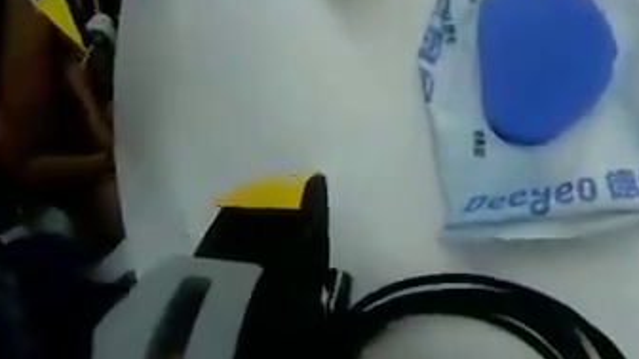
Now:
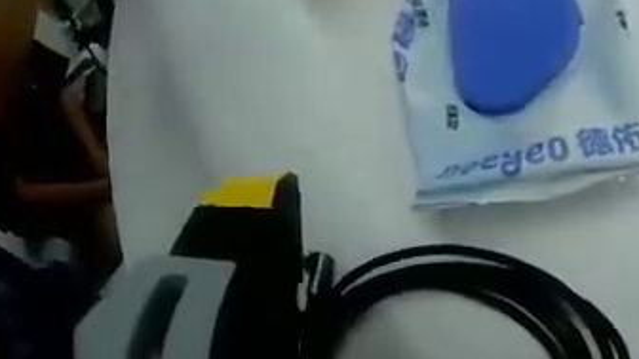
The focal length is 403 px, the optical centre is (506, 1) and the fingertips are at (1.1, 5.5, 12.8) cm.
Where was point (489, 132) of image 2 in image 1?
[518, 164]
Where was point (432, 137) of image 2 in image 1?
[459, 165]
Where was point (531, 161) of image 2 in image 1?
[560, 201]
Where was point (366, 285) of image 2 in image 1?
[386, 305]
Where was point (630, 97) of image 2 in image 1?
out of view
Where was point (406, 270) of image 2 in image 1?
[427, 294]
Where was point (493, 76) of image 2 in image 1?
[523, 105]
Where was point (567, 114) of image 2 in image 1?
[597, 153]
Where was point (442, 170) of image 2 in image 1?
[468, 201]
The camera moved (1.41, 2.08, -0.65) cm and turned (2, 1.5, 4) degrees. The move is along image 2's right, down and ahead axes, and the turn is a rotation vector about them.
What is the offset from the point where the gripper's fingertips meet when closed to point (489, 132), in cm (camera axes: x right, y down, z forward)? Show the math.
Match in image 1: (518, 164)
Lens distortion: too large to triangulate
Depth ≈ 18.3 cm
Right of the camera ≈ -0.8 cm
Down from the camera ≈ 6.2 cm
Offset = (right, down, depth) - fingertips = (-0.8, 6.2, 18.3) - (1.1, 5.5, 12.8) = (-1.9, 0.7, 5.5) cm
Is that point where the fingertips would close? no
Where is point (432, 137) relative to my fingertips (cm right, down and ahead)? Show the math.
Match in image 1: (459, 165)
Lens distortion: too large to triangulate
Depth ≈ 18.4 cm
Right of the camera ≈ -3.6 cm
Down from the camera ≈ 6.6 cm
Offset = (right, down, depth) - fingertips = (-3.6, 6.6, 18.4) - (1.1, 5.5, 12.8) = (-4.7, 1.1, 5.6) cm
Is that point where the fingertips would close? no
